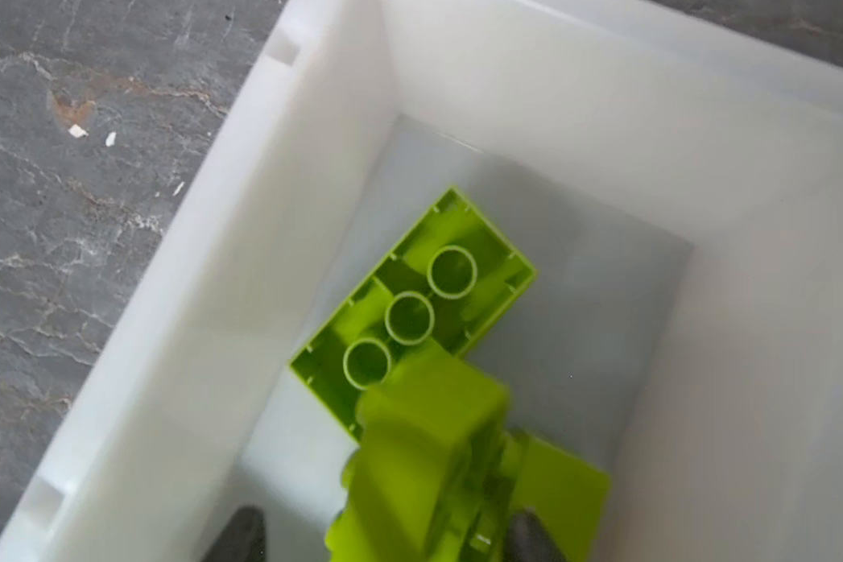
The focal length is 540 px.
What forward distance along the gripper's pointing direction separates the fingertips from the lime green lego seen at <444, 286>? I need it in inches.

About 2.5 inches.

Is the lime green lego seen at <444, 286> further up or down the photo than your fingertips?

Up.

